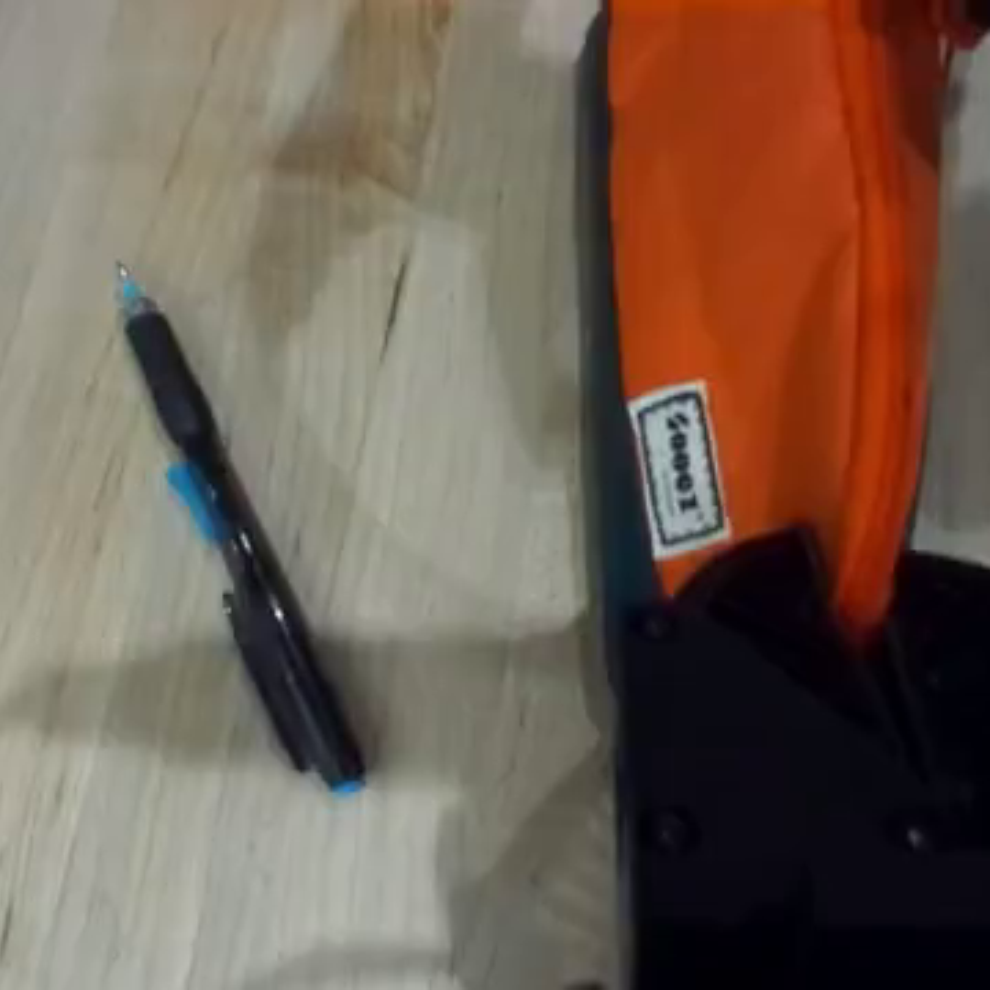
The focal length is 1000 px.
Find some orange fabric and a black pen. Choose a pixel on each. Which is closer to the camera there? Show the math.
Orange fabric: pixel (776, 94), depth ≈ 20.7 cm
Black pen: pixel (268, 622), depth ≈ 23.7 cm
Depths: 20.7 < 23.7
Closer: orange fabric
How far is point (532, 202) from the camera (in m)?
0.286
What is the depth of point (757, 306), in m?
0.205
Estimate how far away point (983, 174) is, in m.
0.314
